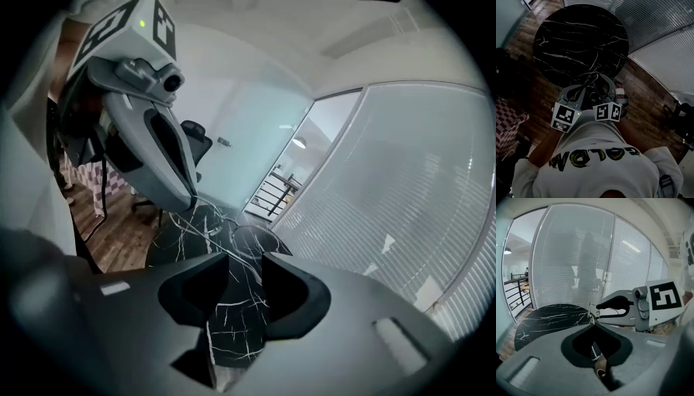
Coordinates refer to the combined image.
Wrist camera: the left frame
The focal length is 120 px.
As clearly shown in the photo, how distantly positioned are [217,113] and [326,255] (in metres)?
1.869

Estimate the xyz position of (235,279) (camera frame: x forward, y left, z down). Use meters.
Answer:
(0.398, 0.049, 0.328)

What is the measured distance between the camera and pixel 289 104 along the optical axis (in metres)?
1.379

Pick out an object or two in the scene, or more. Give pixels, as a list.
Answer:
- glasses (228, 250)

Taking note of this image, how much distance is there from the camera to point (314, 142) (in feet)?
6.826

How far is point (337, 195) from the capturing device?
679 millimetres

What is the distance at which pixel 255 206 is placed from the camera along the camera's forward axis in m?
2.516

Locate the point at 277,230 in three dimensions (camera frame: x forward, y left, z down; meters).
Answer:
(1.054, -0.273, 0.325)

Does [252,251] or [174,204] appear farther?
[252,251]

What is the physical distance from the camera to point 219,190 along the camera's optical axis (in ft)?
6.083

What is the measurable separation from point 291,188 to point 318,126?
128.7 cm

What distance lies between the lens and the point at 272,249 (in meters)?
0.670

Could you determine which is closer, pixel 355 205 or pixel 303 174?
pixel 355 205

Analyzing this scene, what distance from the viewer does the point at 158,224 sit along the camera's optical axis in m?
1.063

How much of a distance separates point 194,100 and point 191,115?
206mm

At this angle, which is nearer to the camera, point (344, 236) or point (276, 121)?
point (344, 236)

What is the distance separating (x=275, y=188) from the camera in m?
2.335

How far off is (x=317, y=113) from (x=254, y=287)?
89.89 inches
